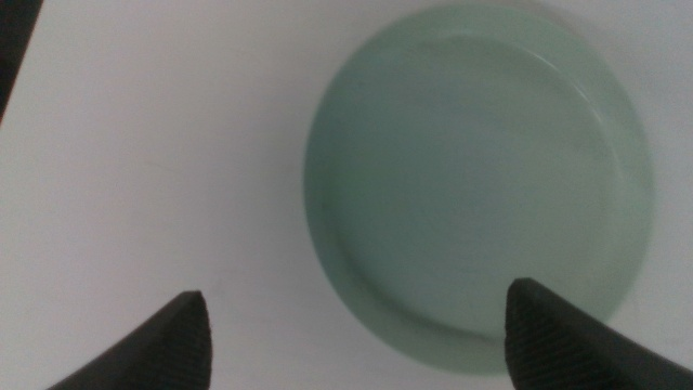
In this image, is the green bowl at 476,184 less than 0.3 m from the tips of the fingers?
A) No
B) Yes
B
